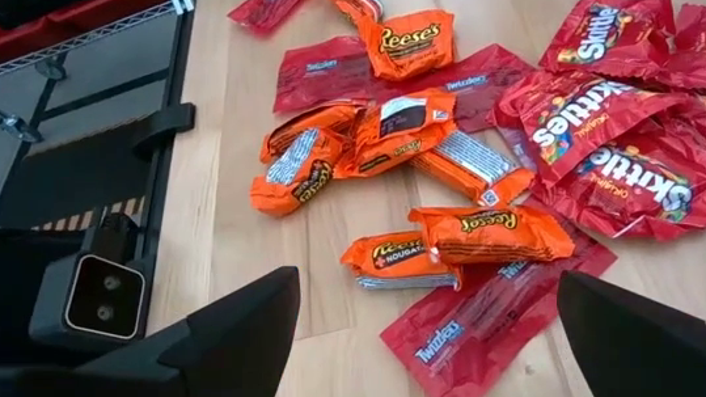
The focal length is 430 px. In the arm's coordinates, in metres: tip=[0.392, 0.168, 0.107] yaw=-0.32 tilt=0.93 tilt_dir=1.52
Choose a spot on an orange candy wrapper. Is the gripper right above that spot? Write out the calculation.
Orange candy wrapper: at (472, 233)
Spot straight below the gripper: (491, 355)
Gap right in the picture: about 0.000 m
Gap up in the picture: about 0.050 m
Picture right, in the arm's axes = (cos(yaw), sin(yaw)) = (cos(-0.32), sin(-0.32)) = (0.949, -0.315)
Picture up, in the arm's axes = (-sin(yaw), cos(yaw)) = (0.315, 0.949)
Move = gap right * picture right + gap up * picture up = 0.000 * (0.949, -0.315) + 0.050 * (0.315, 0.949) = (0.016, 0.047) m
Target = tip + move = (0.392, 0.168) + (0.016, 0.047) = (0.408, 0.215) m
Length of the move = sqrt(0.016^2 + 0.047^2) = 0.050 m
Lined up (within 0.02 m)? 0.050 >= 0.02, so no
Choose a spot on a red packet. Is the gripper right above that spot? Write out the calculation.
Red packet: at (457, 337)
Spot straight below the gripper: (491, 355)
Gap right in the picture: about -0.015 m
Gap up in the picture: about 0.009 m
Picture right, in the arm's axes = (cos(yaw), sin(yaw)) = (cos(-0.32), sin(-0.32)) = (0.949, -0.315)
Picture up, in the arm's axes = (-sin(yaw), cos(yaw)) = (0.315, 0.949)
Move = gap right * picture right + gap up * picture up = -0.015 * (0.949, -0.315) + 0.009 * (0.315, 0.949) = (-0.011, 0.013) m
Target = tip + move = (0.392, 0.168) + (-0.011, 0.013) = (0.381, 0.181) m
Length of the move = sqrt((-0.011)^2 + 0.013^2) = 0.017 m
Lined up (within 0.02 m)? 0.017 < 0.02, so yes
